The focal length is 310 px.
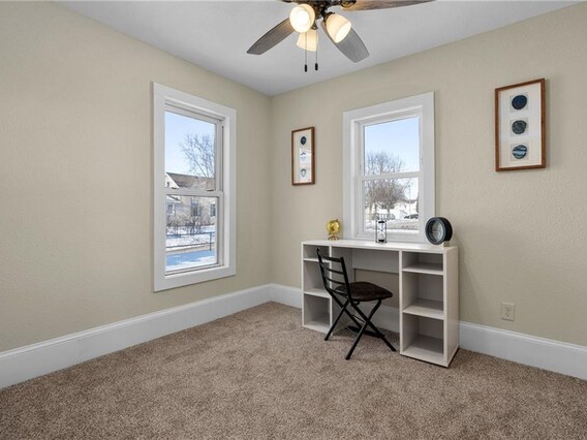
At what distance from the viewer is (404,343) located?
2.40 m

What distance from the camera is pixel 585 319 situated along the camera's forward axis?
202cm

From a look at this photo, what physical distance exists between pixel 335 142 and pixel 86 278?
2609 millimetres

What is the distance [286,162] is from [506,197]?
237 cm

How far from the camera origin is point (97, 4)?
88.6 inches

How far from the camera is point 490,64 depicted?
238 centimetres

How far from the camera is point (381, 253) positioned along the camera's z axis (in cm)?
293

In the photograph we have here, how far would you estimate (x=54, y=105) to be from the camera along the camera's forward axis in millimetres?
2248

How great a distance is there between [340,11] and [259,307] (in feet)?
9.97

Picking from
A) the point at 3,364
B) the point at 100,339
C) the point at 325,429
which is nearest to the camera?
the point at 325,429

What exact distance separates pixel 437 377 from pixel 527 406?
0.50 meters

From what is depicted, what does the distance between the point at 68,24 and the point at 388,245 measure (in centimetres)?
296

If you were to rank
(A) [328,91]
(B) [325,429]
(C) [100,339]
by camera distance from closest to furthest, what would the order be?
1. (B) [325,429]
2. (C) [100,339]
3. (A) [328,91]

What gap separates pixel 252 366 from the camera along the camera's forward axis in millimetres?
2262

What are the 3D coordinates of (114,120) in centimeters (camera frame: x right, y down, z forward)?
(-145, -81, 255)

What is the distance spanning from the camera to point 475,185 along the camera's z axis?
2453mm

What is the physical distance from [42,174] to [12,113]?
1.34ft

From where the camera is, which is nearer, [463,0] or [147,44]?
[463,0]

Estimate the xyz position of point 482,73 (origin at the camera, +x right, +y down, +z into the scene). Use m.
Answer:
(1.54, -1.19, 2.42)

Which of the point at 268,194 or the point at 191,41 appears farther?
the point at 268,194

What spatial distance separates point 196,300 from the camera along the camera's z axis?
10.4 feet

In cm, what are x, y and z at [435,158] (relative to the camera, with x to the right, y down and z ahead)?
(127, -55, 266)
